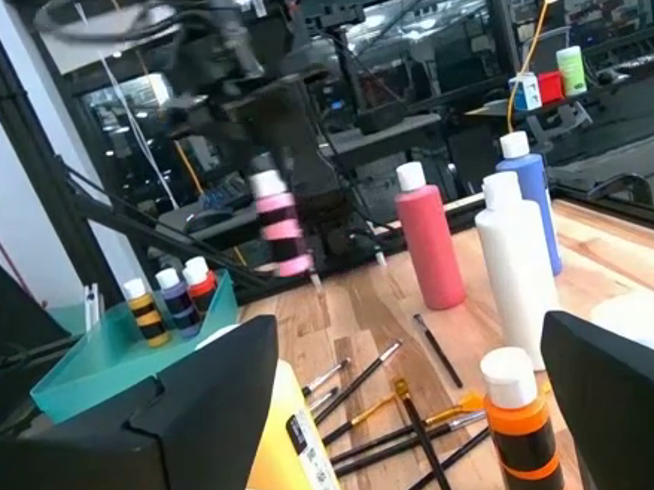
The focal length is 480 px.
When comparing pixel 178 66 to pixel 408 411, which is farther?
pixel 178 66

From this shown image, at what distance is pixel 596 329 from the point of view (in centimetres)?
8.9

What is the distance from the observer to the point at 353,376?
474mm

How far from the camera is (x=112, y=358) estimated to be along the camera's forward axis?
27.96 inches

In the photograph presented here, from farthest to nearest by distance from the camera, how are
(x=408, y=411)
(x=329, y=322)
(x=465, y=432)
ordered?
(x=329, y=322) > (x=408, y=411) > (x=465, y=432)

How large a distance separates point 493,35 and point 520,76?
1.235 metres

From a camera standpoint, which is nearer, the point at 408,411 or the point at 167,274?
the point at 408,411

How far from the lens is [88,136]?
352.6 cm

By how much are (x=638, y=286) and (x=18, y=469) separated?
1.720 ft

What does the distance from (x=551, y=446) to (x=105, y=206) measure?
26.64 inches

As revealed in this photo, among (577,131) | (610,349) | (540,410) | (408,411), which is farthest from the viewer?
(577,131)

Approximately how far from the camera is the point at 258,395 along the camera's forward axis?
0.093 metres

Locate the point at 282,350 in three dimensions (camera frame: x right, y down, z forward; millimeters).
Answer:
(-51, 126, 581)

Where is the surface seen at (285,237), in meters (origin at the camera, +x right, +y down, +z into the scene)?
(-0.038, -0.007, 0.460)

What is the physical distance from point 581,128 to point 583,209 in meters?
3.126

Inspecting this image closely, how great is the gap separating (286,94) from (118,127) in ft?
11.254

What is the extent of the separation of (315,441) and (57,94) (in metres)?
3.893

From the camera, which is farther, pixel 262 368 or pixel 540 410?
pixel 540 410

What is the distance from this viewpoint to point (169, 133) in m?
0.475

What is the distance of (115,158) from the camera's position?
3557 mm

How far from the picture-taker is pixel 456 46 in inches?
127.73

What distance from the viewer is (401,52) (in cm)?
326.6

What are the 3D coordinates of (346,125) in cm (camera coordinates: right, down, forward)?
(5.6, -32.4, 131.4)
